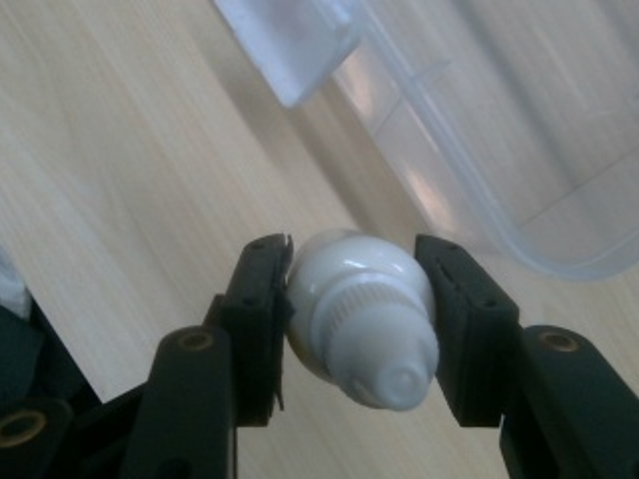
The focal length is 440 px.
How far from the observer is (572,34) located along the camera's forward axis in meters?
0.26

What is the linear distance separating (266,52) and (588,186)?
0.679 feet

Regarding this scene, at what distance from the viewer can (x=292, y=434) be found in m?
0.26

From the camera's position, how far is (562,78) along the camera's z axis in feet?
0.87

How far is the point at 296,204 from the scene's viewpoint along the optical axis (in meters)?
0.26

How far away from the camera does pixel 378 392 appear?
67mm

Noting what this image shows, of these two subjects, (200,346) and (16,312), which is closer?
(200,346)

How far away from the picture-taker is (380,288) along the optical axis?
0.256 ft

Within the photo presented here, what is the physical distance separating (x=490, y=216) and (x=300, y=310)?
0.21 meters

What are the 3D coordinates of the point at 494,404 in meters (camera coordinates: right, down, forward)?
(0.031, 0.029, 0.078)

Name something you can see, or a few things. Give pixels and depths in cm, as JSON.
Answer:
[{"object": "small white bottle", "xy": [364, 320], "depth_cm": 7.2}]

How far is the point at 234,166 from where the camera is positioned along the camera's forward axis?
25.3cm

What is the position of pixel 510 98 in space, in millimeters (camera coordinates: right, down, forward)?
(114, -85, 263)

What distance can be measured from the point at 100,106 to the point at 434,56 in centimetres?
19.8

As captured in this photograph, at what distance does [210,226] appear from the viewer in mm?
253

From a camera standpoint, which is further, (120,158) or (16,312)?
(16,312)
